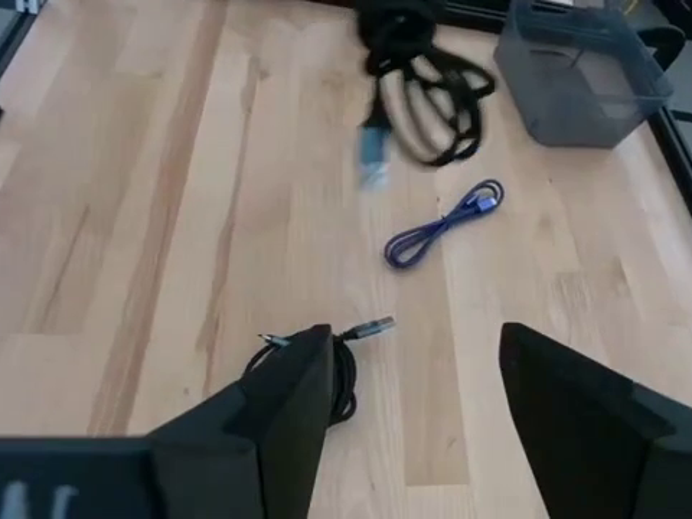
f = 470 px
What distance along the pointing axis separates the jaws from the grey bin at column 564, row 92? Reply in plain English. The gripper's remaining advance to be level with the grey bin is 15.9 inches.
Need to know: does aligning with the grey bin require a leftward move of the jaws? no
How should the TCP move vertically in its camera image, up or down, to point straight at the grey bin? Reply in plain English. Per the wrist feed, pointing the jaws at the grey bin needs a move up.
